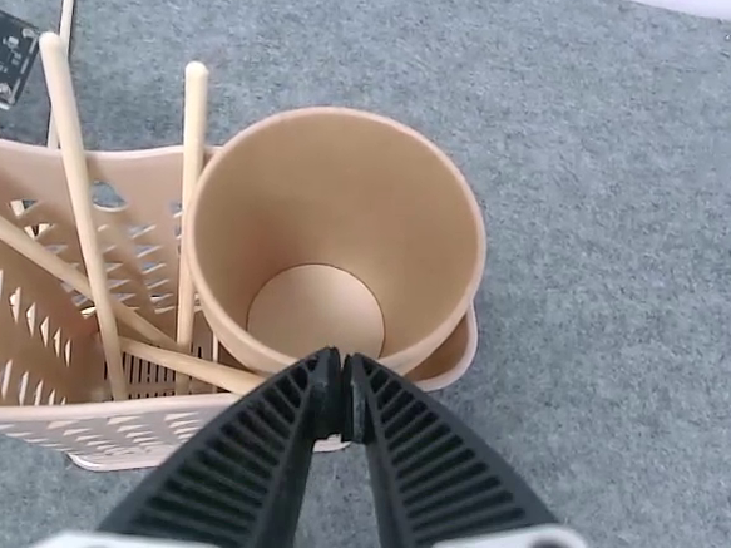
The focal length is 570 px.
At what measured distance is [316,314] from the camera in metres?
0.213

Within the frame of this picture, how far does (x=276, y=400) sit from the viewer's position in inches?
4.58

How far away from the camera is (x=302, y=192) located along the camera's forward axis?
0.184 m

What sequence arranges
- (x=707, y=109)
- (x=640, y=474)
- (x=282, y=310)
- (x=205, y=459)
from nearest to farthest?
(x=205, y=459), (x=282, y=310), (x=640, y=474), (x=707, y=109)

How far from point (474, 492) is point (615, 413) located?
0.285 m

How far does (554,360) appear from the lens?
0.345 metres

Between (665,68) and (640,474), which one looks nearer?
(640,474)

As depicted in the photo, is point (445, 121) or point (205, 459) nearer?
point (205, 459)

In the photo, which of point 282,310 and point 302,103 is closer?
point 282,310

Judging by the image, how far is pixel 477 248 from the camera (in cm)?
15.0

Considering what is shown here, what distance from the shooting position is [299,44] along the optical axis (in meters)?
0.399

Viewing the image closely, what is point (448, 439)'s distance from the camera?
101 mm

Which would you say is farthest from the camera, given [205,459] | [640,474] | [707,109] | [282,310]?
[707,109]

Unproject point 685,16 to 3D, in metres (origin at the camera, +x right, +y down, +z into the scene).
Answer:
(0.277, -0.223, 0.494)

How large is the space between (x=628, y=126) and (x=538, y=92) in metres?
0.074

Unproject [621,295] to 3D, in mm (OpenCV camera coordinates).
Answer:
(167, 14, 372)

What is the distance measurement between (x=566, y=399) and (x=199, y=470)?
0.288m

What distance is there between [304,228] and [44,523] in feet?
0.627

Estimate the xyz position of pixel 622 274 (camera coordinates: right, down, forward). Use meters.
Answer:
(0.171, 0.000, 0.379)

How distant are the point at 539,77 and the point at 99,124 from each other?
311mm

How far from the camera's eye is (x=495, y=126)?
1.336ft

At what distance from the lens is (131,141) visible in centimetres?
34.6

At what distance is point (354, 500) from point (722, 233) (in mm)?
322
